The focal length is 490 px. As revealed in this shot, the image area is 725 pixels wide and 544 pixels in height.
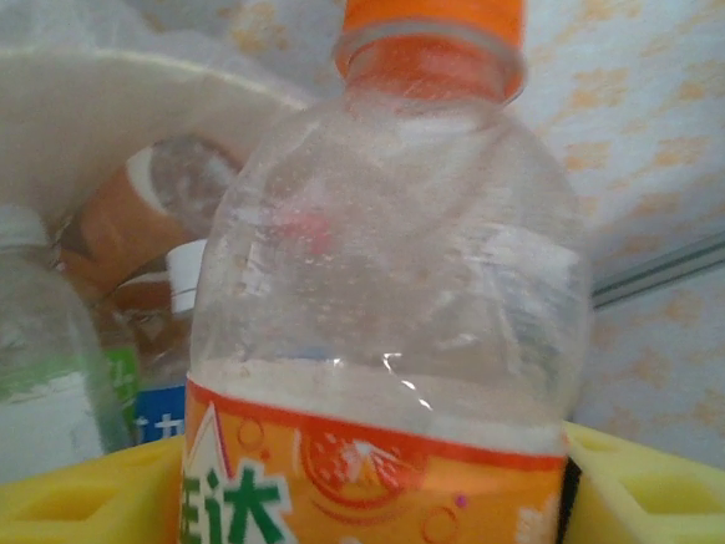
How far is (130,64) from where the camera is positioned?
6.17 inches

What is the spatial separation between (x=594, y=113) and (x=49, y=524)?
0.523m

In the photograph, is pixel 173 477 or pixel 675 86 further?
pixel 675 86

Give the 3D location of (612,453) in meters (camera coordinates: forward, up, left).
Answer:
(0.076, -0.028, -0.039)

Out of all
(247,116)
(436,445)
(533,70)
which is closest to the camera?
(436,445)

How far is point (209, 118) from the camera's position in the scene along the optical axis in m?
0.190

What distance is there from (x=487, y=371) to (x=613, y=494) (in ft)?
0.074

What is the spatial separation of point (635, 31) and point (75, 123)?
0.421 metres

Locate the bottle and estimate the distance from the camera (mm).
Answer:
[389, 301], 69 mm

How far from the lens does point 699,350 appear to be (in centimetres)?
64.8

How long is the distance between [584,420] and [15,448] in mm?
785

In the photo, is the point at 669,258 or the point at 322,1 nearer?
the point at 322,1

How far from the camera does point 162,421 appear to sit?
5.29 inches

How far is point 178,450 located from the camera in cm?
8.4

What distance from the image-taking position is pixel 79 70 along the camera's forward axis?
14.8 cm

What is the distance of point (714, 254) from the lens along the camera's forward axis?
64.1 cm

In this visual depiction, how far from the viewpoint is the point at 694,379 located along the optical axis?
64.4 cm

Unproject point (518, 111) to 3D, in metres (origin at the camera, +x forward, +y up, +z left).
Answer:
(0.474, 0.156, -0.152)
